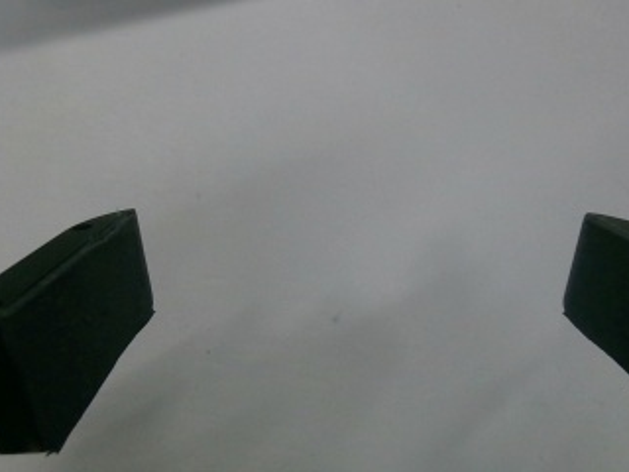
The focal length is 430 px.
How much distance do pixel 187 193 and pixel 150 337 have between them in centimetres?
5.1

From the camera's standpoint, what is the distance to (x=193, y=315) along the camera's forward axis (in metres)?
0.13

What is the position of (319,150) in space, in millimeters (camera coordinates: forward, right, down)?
(167, 2, -33)

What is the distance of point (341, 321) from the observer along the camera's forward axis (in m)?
0.13

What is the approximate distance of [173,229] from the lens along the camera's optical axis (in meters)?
0.14

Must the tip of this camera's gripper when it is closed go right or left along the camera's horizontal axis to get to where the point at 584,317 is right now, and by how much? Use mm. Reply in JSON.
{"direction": "right", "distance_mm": 42}

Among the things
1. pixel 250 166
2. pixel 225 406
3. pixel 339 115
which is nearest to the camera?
pixel 225 406

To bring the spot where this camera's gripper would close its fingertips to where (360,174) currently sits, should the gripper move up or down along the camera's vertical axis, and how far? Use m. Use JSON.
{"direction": "up", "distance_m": 0.026}

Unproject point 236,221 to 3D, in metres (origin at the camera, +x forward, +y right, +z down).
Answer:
(0.145, -0.026, -0.005)

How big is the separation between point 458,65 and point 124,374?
195 mm

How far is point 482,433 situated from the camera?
11.6 cm

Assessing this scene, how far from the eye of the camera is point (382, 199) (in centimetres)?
15.7

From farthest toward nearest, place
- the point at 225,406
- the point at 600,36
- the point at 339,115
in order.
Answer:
the point at 600,36 → the point at 339,115 → the point at 225,406

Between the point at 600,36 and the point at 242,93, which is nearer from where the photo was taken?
the point at 242,93

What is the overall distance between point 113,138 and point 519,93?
181 millimetres

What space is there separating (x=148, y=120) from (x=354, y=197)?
85mm

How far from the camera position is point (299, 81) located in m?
0.19

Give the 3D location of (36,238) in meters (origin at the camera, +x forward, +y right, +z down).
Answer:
(0.134, -0.086, 0.001)

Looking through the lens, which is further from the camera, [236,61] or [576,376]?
[236,61]

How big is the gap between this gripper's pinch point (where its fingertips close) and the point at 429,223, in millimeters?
51

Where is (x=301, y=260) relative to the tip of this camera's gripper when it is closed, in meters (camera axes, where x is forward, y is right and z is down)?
(0.029, -0.018, 0.006)

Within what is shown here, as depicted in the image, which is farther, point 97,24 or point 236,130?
point 97,24

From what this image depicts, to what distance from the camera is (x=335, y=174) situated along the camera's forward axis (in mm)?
161

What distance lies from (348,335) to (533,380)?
0.06 meters

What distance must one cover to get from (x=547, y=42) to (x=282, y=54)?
0.485 ft

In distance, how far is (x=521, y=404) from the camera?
0.400ft

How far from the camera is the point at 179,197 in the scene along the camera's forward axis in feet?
0.48
